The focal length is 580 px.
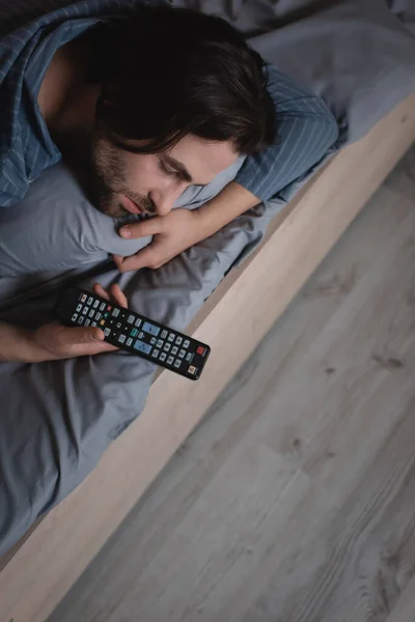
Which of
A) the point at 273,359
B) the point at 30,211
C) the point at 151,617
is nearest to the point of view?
the point at 30,211

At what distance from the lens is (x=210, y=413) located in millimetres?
1151

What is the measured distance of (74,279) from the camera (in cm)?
90

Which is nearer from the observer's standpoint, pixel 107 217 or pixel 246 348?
pixel 107 217

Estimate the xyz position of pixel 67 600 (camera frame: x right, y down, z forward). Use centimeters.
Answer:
(-24, 50, 100)

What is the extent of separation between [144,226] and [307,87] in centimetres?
40

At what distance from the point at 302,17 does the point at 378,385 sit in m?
0.72

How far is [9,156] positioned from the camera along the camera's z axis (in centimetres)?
78

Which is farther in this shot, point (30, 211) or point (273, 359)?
point (273, 359)

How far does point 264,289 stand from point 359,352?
31cm

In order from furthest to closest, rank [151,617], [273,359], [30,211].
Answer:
1. [273,359]
2. [151,617]
3. [30,211]

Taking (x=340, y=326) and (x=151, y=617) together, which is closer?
(x=151, y=617)

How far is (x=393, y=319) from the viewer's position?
1252 millimetres

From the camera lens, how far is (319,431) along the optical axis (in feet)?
3.73

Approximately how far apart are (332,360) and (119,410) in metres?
0.56

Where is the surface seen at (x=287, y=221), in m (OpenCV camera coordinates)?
(0.14, -0.15, 1.00)

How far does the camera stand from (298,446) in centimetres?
112

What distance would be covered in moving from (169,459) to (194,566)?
19cm

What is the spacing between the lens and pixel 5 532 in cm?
71

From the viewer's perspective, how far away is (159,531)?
1.05 m

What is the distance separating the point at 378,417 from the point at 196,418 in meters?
0.37

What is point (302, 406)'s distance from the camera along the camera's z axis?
1158 mm

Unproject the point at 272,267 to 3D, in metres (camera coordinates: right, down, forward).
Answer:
(0.11, -0.08, 1.03)
